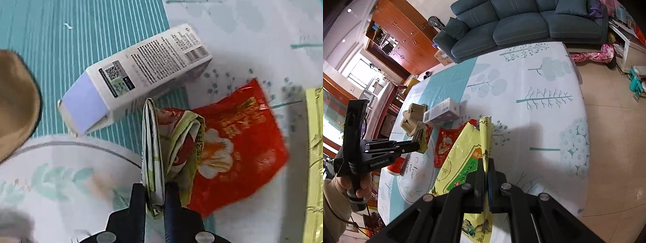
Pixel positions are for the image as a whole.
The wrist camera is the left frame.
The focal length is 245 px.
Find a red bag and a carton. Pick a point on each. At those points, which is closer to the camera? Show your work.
Red bag: at (234, 151), depth ≈ 16.7 cm
Carton: at (138, 77), depth ≈ 14.4 cm
Compare the depths: 14.4 < 16.7
Answer: carton
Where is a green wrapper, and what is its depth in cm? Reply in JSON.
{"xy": [155, 155], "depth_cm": 10.5}
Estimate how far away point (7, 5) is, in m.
0.191
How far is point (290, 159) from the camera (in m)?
0.175
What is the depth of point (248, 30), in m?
0.203
